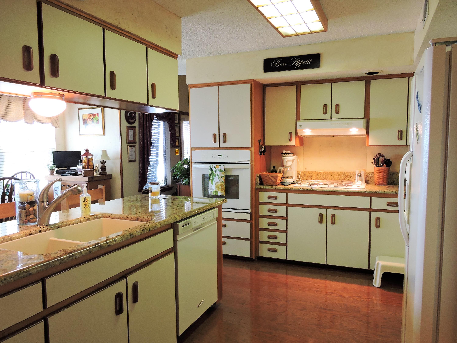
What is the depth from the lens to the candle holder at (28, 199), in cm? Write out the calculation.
Opposite edges: (26, 179), (27, 225)
Real size across the view ≈ 27.3 cm
Size in the image = √((27 − 26)² + (225 − 179)²) = 46 px
Focal length ≈ 320 px
Distance = focal length × real size / size in the image = 320 × 27.3 / 46 = 189.9 cm
